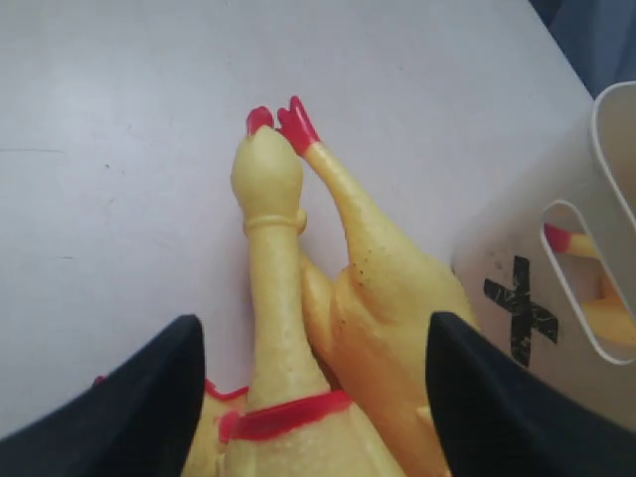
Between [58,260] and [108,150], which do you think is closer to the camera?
[58,260]

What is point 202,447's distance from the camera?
0.222m

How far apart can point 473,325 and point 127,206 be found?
0.686ft

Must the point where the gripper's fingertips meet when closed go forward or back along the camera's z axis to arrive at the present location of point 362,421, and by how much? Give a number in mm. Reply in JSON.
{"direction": "forward", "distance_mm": 86}

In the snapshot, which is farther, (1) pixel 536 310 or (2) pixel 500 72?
(2) pixel 500 72

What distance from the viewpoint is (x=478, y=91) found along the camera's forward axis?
0.452 m

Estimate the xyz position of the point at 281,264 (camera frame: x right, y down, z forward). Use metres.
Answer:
(-0.017, 0.023, 0.233)

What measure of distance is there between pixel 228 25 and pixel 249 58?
0.036m

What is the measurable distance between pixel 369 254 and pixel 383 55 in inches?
10.24

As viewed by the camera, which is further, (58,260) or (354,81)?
(354,81)

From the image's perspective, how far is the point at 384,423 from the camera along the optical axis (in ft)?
0.780

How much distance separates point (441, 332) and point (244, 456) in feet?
0.419

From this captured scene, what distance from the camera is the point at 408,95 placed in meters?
0.423

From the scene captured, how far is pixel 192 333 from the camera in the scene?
0.106 metres

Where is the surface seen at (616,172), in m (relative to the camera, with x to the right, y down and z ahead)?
(0.216, -0.033, 0.356)

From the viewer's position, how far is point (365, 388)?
9.66 inches

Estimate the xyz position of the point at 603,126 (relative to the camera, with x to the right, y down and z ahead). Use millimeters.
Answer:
(168, -53, 289)

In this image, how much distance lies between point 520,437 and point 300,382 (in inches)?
5.61

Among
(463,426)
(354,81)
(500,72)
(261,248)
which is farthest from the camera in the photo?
(500,72)

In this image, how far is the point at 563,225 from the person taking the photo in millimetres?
248

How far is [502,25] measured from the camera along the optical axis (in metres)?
0.517

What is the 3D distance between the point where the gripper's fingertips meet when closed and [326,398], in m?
0.093

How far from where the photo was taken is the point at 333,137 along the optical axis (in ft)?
1.232

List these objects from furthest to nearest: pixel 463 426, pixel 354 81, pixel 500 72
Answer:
pixel 500 72
pixel 354 81
pixel 463 426

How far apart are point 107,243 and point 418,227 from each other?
210 millimetres

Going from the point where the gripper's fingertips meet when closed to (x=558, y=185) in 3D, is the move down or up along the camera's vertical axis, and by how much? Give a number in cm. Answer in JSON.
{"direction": "up", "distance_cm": 4.8}

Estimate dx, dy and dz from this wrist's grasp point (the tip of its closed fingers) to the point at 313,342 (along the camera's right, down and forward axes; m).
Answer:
(-0.001, 0.036, 0.147)
